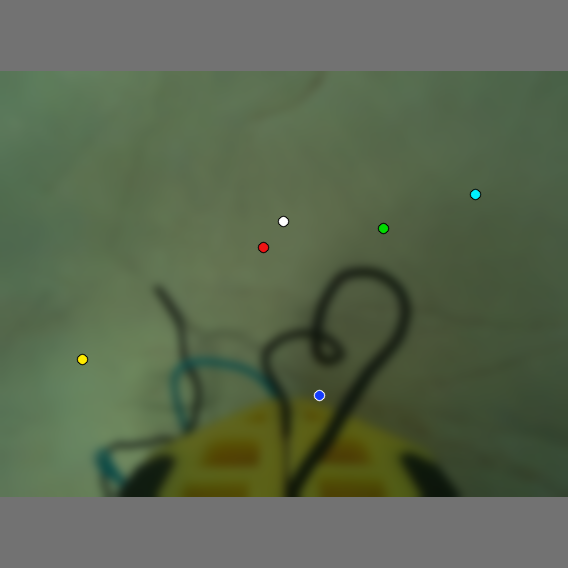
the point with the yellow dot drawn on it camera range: 5.9in
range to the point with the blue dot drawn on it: 3.9in
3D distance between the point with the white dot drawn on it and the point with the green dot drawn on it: 1.1in
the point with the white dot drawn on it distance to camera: 3.9in
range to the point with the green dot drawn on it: 3.4in
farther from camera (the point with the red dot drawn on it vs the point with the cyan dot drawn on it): the point with the red dot drawn on it
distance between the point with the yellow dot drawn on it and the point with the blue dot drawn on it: 4.3in
